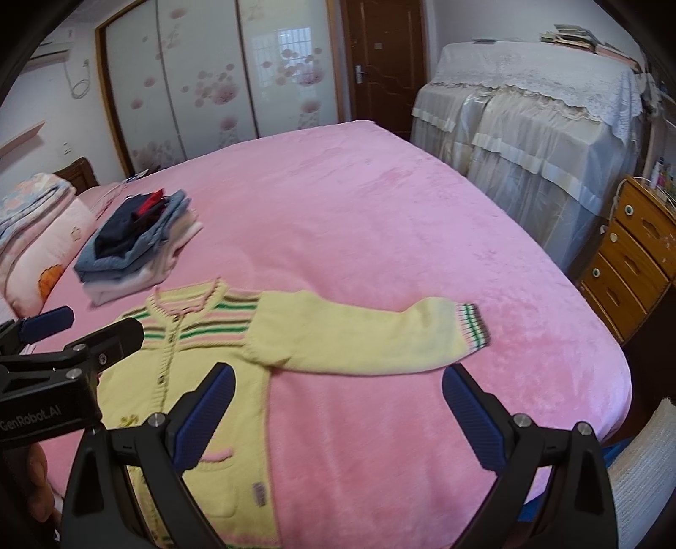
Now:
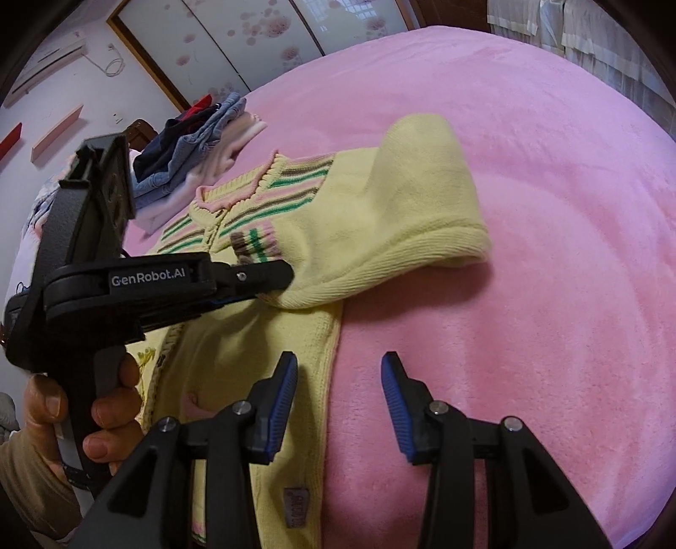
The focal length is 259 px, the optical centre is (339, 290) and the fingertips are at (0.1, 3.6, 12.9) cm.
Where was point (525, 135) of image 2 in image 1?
[384, 286]
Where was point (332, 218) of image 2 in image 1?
[261, 347]
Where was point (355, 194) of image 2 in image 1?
[275, 328]
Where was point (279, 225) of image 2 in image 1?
[227, 345]
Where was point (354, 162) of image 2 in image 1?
[273, 302]
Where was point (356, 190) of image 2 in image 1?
[275, 325]
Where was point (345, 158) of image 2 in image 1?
[267, 298]
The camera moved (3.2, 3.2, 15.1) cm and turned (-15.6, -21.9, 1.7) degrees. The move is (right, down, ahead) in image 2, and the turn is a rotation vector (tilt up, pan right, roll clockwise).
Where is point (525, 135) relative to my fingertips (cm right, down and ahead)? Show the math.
In image 1: (384, 286)
Lens distortion: too large to triangulate
Depth by eye ≈ 15.3 cm
Right of the camera ≈ 16.5 cm
Down from the camera ≈ -13.7 cm
Offset = (right, down, depth) - fingertips = (16.5, -13.7, 15.3) - (0.1, 3.6, 12.9) = (16.4, -17.3, 2.4) cm
Between the fingers? no
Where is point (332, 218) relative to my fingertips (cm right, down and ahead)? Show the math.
In image 1: (261, 347)
Lens distortion: too large to triangulate
Depth by eye ≈ 16.4 cm
Right of the camera = (x - centre x) · depth / focal length = (332 - 339) · 16.4 / 259 = -0.4 cm
Down from the camera = (y - centre y) · depth / focal length = (218 - 290) · 16.4 / 259 = -4.6 cm
Offset = (right, down, depth) - fingertips = (-0.4, -4.6, 16.4) - (0.1, 3.6, 12.9) = (-0.5, -8.2, 3.5) cm
Between the fingers? no
